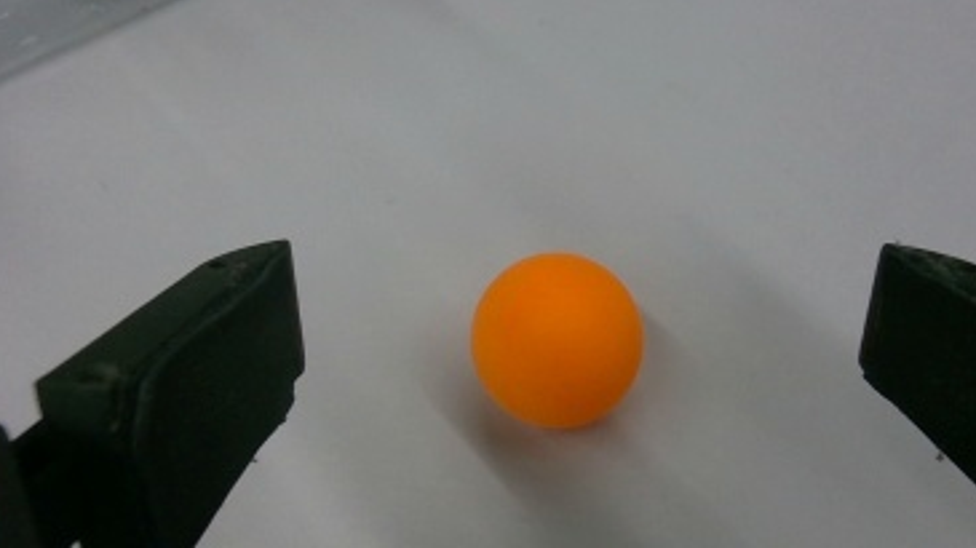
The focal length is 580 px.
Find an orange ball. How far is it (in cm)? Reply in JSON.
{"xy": [554, 343], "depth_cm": 11.8}
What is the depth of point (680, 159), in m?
0.19
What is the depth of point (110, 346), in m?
0.06
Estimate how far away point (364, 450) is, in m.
0.14
